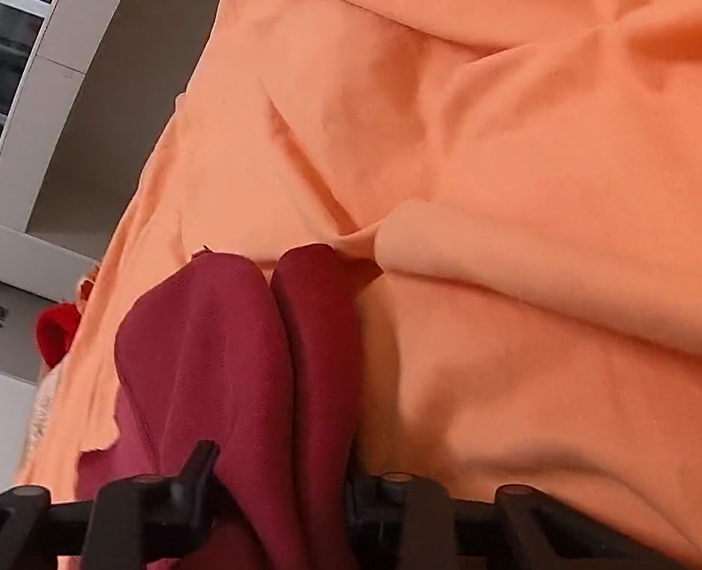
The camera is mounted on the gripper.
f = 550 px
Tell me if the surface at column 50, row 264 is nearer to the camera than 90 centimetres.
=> No.
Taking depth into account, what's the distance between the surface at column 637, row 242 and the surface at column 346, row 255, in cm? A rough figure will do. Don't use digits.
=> Twelve centimetres.
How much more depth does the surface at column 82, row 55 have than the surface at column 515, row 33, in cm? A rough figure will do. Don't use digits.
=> One hundred thirty-seven centimetres.
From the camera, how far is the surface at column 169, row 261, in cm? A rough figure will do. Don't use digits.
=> Forty-three centimetres.
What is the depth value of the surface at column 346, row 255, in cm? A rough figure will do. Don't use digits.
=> Twenty centimetres.
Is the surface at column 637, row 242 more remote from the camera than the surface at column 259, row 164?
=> No.
